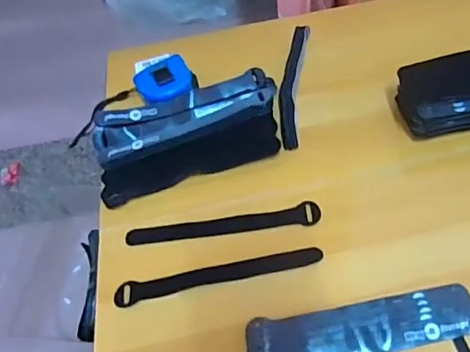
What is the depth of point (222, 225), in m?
0.515
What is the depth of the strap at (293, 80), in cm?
63.1
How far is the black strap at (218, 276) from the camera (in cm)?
48.7
